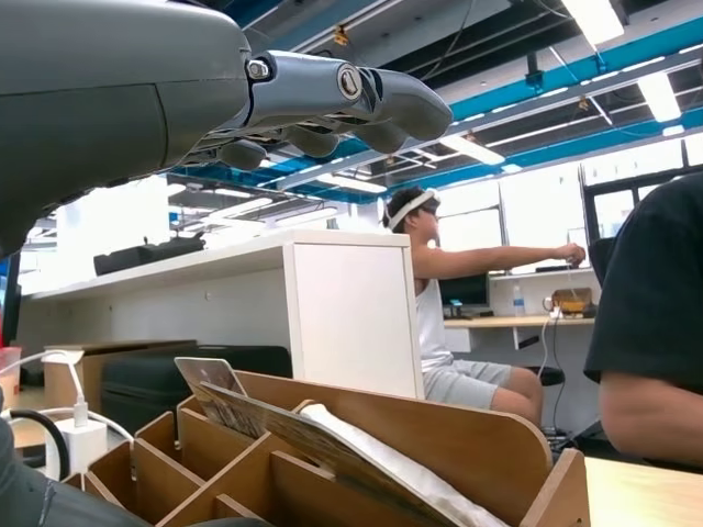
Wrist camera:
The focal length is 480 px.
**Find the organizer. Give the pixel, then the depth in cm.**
(462,440), 14.2 cm

